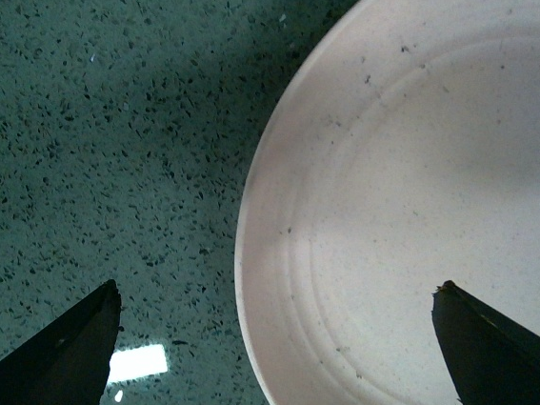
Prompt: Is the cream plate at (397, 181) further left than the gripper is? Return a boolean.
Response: False

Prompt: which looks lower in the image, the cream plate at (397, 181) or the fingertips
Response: The fingertips.

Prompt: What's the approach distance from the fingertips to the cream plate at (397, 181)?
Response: 2.3 in.

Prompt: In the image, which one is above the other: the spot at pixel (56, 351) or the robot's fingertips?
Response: The robot's fingertips.

